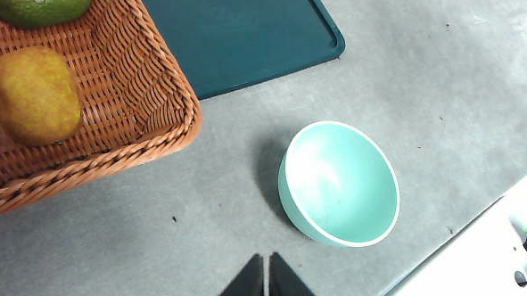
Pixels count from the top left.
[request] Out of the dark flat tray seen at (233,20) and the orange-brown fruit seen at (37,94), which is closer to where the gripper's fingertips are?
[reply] orange-brown fruit
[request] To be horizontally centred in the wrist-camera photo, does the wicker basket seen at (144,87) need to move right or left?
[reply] right
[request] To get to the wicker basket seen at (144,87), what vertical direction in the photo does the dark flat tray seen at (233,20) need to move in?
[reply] down
